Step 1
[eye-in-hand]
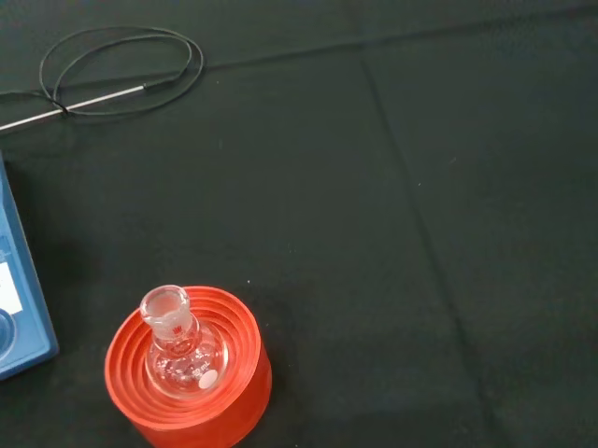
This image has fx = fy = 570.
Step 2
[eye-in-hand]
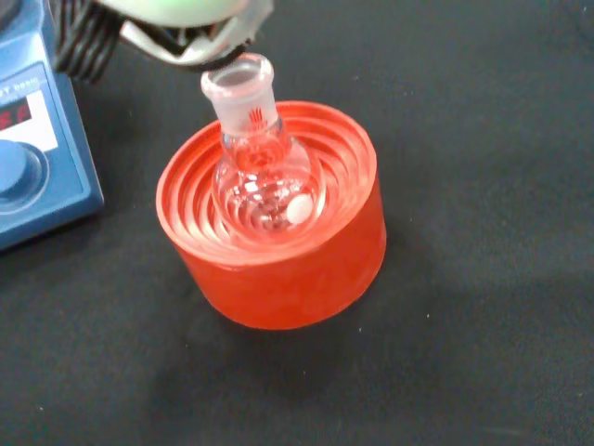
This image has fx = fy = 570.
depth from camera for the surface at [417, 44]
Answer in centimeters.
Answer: 35.7
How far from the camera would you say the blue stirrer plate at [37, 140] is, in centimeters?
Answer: 30.2
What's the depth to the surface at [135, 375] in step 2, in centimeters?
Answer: 24.3
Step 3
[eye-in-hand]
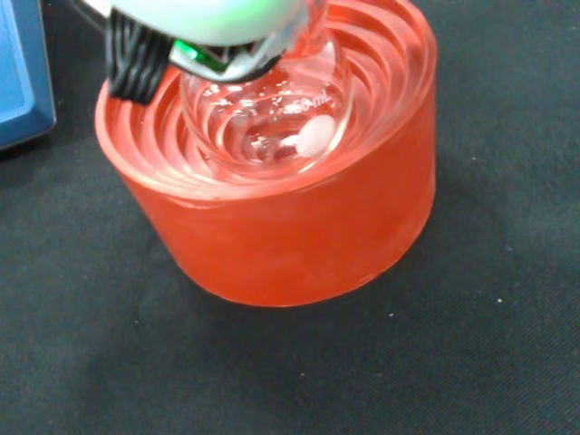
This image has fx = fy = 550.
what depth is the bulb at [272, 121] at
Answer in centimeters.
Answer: 15.1
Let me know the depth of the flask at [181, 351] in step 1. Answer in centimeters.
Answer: 33.1
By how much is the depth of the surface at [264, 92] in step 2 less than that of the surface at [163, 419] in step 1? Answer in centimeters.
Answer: 12.1
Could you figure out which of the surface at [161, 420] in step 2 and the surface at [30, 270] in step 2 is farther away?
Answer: surface at [30, 270] in step 2
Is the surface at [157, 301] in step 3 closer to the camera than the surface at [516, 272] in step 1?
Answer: Yes.
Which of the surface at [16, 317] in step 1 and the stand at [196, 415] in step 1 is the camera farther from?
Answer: surface at [16, 317] in step 1
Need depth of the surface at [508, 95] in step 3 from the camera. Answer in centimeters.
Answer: 19.7
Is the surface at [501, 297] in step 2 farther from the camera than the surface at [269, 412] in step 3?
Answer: Yes.
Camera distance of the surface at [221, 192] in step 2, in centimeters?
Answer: 23.6
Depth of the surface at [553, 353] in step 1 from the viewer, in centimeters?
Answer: 37.6
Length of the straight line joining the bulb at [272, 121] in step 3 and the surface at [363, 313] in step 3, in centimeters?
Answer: 5.9
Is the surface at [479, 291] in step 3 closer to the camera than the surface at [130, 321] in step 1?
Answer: Yes.
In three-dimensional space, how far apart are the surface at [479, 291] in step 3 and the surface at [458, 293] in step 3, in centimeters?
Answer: 0.6
